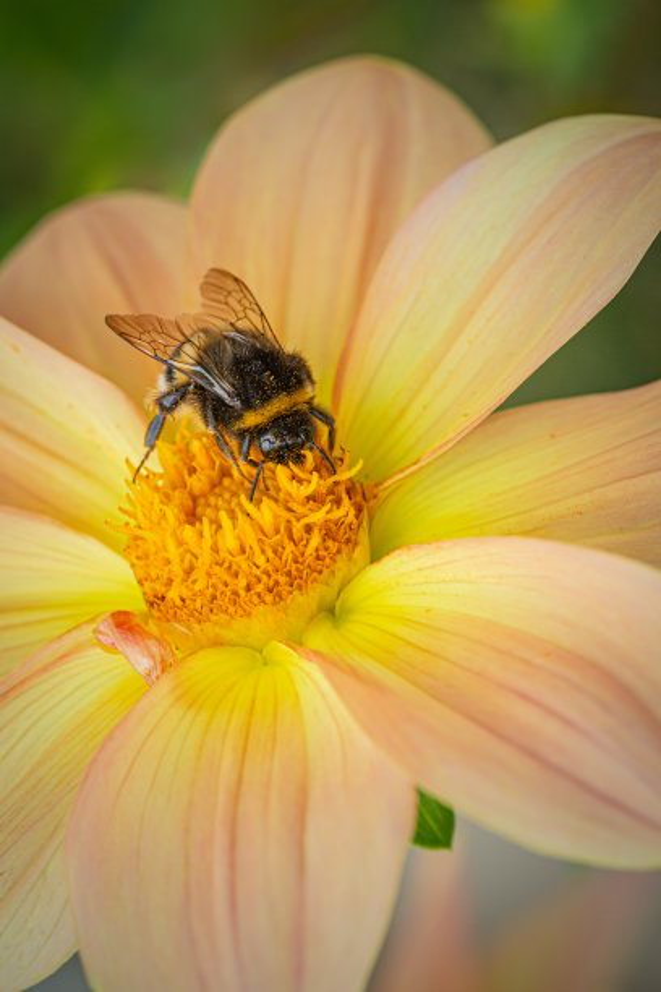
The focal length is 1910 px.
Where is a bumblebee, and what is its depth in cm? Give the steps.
Position in the image: (230, 378)
Endpoints: (146, 313), (334, 470)
Apparent size = √((334 - 146)² + (470 - 313)²) = 245 px
Physical size ≈ 1.9 cm
Distance = focal length × physical size / apparent size = 1910 × 1.9 / 245 = 14.8 cm
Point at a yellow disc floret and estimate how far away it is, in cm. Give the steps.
Position in the image: (238, 535)
Endpoints: (125, 532), (365, 538)
Apparent size = √((365 - 125)² + (538 - 532)²) = 240 px
Physical size ≈ 1.8 cm
Distance = focal length × physical size / apparent size = 1910 × 1.8 / 240 = 14.3 cm
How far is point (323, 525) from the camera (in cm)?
14.4
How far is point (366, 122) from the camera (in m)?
0.166
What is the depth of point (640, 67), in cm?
20.7
